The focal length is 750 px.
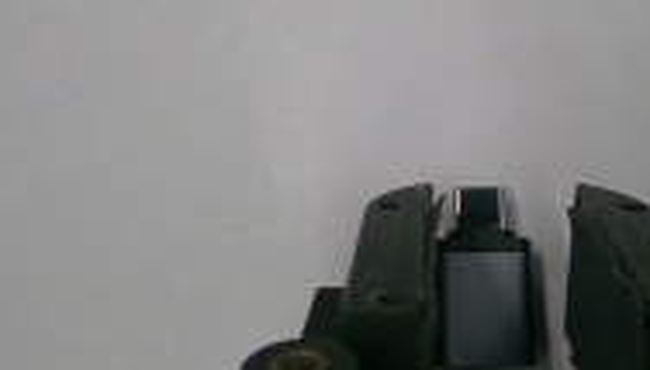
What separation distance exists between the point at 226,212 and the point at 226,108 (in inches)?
0.68

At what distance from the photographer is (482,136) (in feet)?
0.382

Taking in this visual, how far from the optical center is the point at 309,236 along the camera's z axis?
0.116 metres

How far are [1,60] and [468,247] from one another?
0.286 feet

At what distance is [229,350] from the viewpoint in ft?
0.372

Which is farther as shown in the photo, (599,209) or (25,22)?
(25,22)

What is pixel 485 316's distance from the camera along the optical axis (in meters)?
0.089

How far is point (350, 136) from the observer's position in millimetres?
120

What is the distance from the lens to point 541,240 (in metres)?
0.110

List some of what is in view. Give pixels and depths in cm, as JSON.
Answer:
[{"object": "small dark adapter", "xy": [485, 299], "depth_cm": 8.8}, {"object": "white counter", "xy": [43, 36], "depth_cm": 13.3}]

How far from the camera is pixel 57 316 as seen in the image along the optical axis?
0.391 ft

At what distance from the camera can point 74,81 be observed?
0.425ft

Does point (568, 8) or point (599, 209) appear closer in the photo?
point (599, 209)

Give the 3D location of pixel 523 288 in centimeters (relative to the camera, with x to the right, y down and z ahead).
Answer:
(2.4, 1.3, 8.8)

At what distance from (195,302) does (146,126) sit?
30 mm

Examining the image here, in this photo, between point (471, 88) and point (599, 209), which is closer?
point (599, 209)

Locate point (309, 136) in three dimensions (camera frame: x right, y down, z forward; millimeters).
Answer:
(-2, -8, 121)
